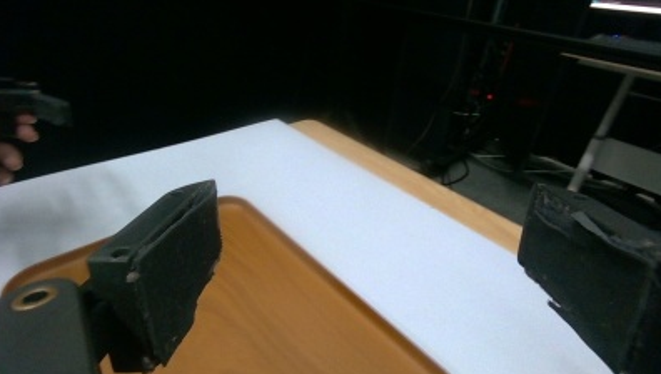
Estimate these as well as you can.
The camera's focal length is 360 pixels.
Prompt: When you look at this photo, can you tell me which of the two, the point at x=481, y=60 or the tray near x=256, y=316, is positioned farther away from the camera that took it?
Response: Probably the point at x=481, y=60.

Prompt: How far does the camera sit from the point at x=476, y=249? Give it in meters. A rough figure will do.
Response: 0.47 m or so.

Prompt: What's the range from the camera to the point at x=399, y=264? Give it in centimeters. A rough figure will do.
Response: It's about 43 cm away.

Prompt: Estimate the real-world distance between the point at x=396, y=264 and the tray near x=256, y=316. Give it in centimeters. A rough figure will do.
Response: roughly 17 cm

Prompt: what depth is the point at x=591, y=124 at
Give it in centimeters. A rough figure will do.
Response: I'd estimate 191 cm.

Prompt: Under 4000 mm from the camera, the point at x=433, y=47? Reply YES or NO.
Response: YES

